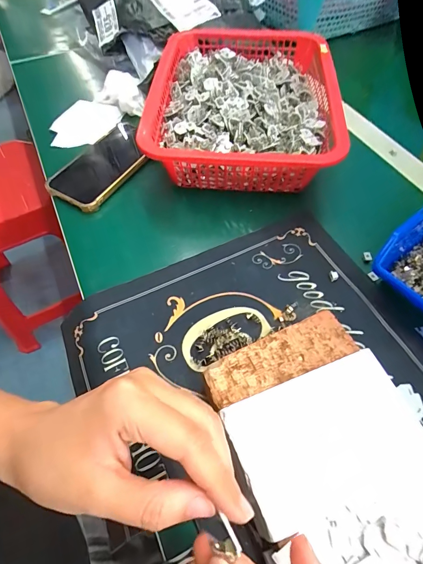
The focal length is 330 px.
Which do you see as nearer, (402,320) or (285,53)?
(402,320)

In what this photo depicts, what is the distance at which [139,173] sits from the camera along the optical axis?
1.336 ft

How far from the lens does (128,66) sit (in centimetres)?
53.2

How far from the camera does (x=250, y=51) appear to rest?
1.560 ft

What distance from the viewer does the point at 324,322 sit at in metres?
0.246

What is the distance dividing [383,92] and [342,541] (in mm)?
789

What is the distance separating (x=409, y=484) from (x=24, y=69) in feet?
2.598

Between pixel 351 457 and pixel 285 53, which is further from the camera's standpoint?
pixel 285 53

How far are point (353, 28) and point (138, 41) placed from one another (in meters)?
0.431

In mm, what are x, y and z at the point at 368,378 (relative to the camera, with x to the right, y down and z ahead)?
(108, 66, 223)

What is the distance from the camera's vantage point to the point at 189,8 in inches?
19.32

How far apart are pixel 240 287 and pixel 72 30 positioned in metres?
0.634

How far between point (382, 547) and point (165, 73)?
1.622 feet

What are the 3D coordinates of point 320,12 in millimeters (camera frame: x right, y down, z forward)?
(187, -461, 555)

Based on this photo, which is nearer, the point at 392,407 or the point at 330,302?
the point at 392,407

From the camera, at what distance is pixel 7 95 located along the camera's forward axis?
5.473ft

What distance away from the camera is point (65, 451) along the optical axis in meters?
0.154

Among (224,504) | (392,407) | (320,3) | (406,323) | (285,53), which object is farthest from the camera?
(320,3)

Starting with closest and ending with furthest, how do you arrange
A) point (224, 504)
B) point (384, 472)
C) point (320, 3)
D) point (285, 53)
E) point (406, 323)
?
1. point (224, 504)
2. point (384, 472)
3. point (406, 323)
4. point (285, 53)
5. point (320, 3)

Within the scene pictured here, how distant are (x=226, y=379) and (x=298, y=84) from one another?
0.411m

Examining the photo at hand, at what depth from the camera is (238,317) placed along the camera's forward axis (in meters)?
0.298

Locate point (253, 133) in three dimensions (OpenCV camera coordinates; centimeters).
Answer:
(4.5, -16.2, 35.4)

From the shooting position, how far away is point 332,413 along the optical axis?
210mm
